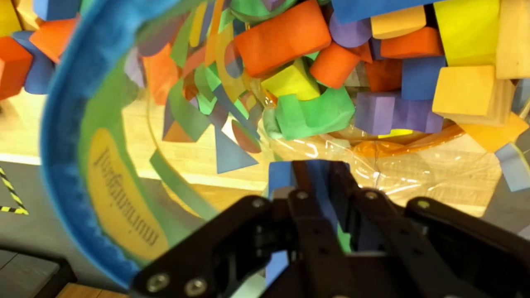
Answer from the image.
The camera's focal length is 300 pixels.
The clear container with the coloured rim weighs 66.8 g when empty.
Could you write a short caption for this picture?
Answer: A black robotic gripper reaches toward a colourful jumble of blocks beside a clear container with a blue rim.
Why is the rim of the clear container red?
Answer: The rim of the clear container is actually blue, not red.
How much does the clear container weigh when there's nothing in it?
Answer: It weighs 66.8 g when empty.
So how long's the object at (315, 113)? In cm, please. Roughly is fine.
Answer: 8 centimeters
Based on this photo, what's the distance between the blue block at (280, 172) and the purple block at (374, 112)? In cm, please. Roughly is fine.
Answer: 15 centimeters
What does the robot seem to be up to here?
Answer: It appears to be picking up or moving colourful blocks with its gripper.
